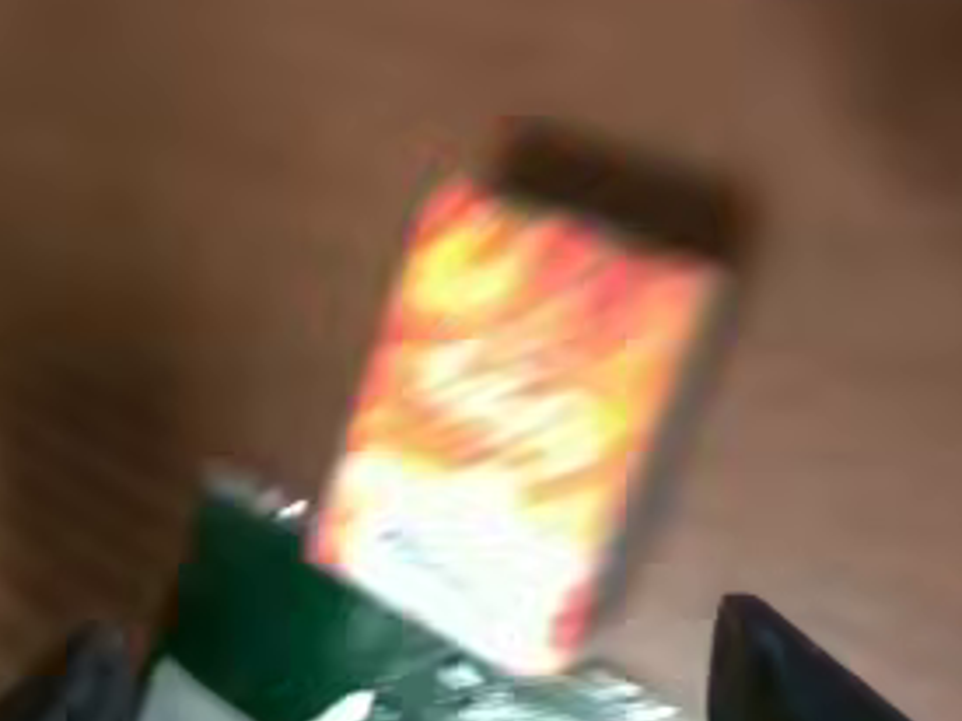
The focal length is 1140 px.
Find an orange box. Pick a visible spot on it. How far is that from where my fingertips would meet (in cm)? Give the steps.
Where the fingertips would meet: pixel (389, 709), depth ≈ 9.5 cm
Orange box: pixel (547, 313), depth ≈ 19.8 cm
Ahead = object depth − fingertip depth = 19.8 − 9.5 = 10.3 cm
Right of the fingertips ≈ 2.7 cm
Down from the fingertips ≈ -3.1 cm
Total distance = √(ahead² + right² + down²) = √(10.3² + 2.7² + (-3.1)²) = 11.1 cm
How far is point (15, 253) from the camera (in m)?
0.294
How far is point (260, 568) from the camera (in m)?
0.252
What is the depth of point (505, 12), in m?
0.230
